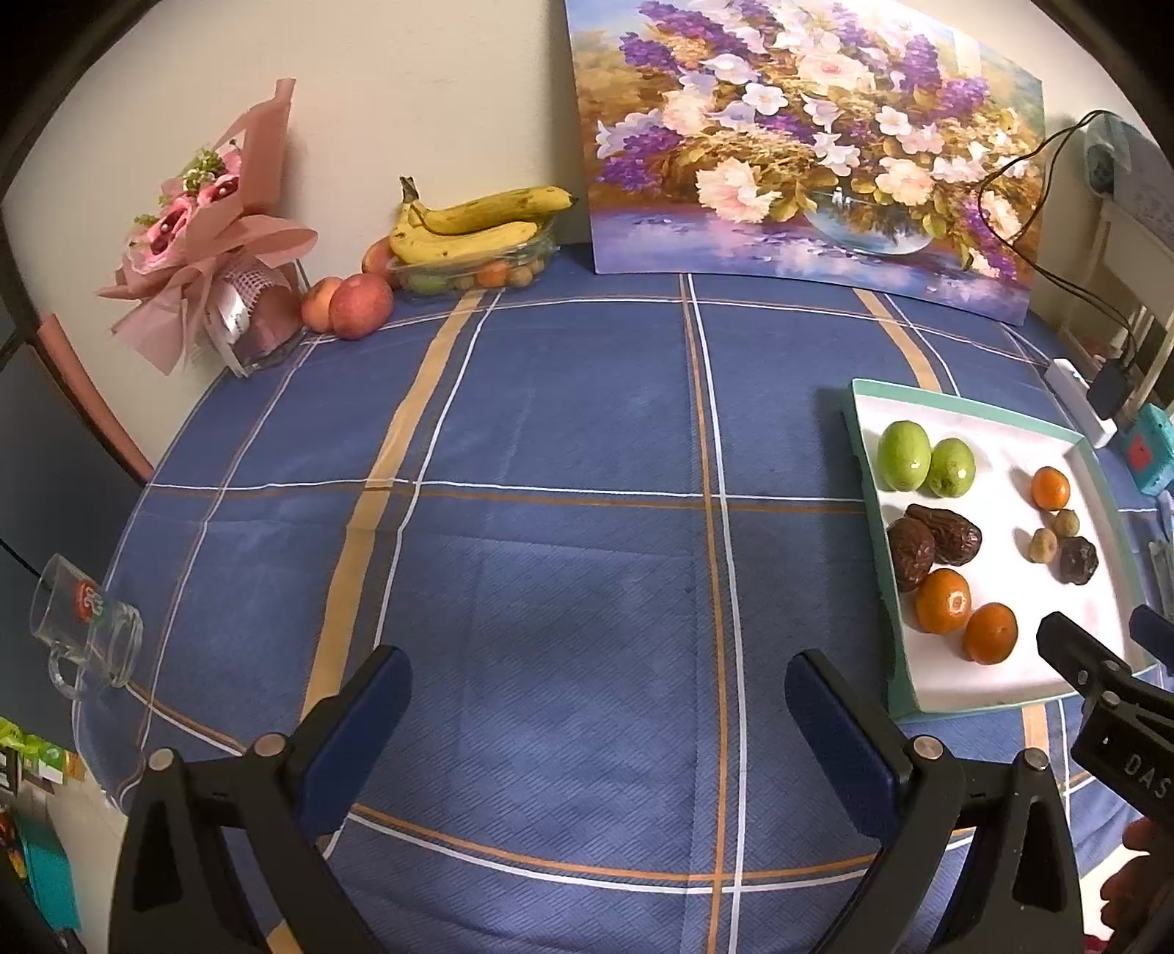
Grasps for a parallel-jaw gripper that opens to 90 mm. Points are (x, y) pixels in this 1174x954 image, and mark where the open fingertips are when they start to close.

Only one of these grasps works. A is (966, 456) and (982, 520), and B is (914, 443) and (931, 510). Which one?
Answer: B

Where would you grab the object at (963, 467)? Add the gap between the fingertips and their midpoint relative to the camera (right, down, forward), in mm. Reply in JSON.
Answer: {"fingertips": [[864, 451], [969, 493]], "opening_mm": 90, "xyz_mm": [223, -30, 247]}

